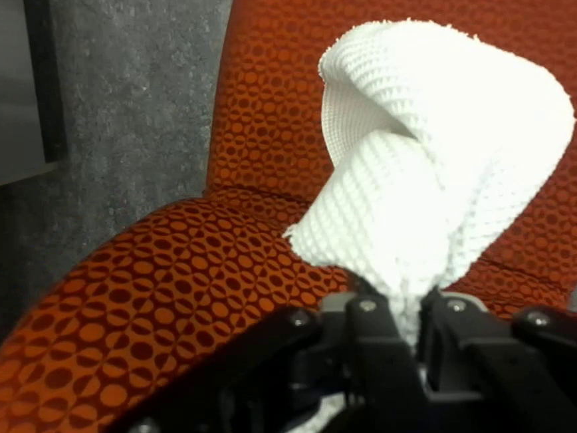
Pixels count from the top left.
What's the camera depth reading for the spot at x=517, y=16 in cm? 53.3 cm
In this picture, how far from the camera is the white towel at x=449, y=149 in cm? 14.4 cm
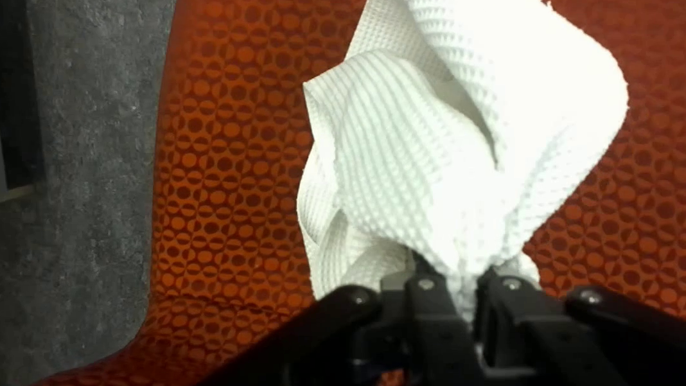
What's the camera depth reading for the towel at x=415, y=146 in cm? 15.9 cm
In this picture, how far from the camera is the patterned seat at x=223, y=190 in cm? 42.0 cm
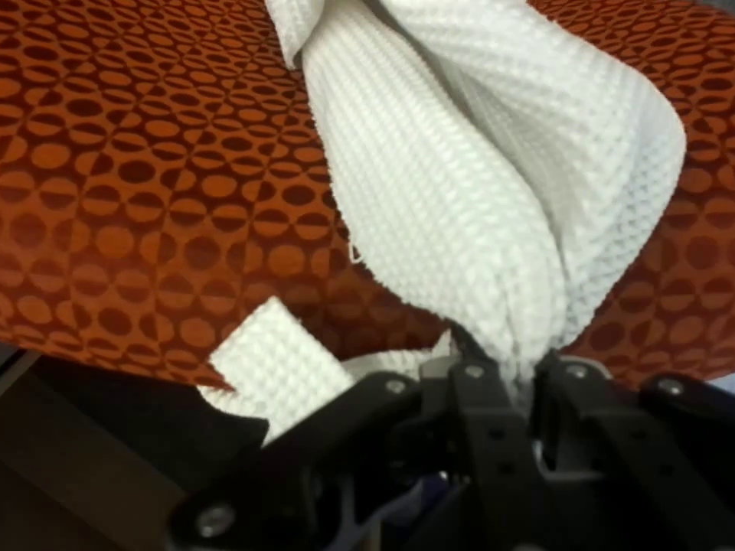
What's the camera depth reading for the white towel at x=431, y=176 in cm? 15.8 cm
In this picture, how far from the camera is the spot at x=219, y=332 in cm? 18.0 cm
